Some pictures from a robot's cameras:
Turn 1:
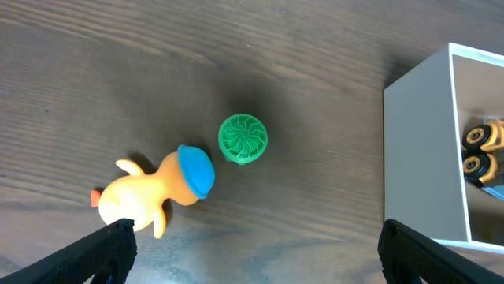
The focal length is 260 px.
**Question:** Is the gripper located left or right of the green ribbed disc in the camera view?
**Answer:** right

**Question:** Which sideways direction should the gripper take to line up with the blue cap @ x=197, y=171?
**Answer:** left

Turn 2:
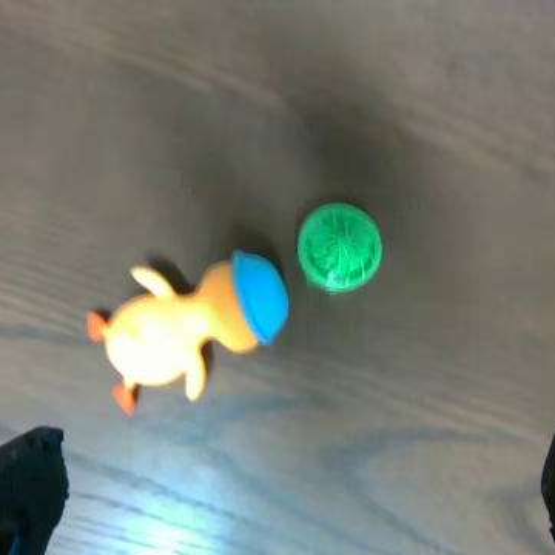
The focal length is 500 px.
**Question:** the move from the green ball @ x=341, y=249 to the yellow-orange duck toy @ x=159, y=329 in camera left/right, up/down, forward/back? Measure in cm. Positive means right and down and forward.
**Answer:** [-10.0, +4.5, -3.6]

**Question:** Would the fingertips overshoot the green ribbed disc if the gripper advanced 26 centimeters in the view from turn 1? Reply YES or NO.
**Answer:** YES

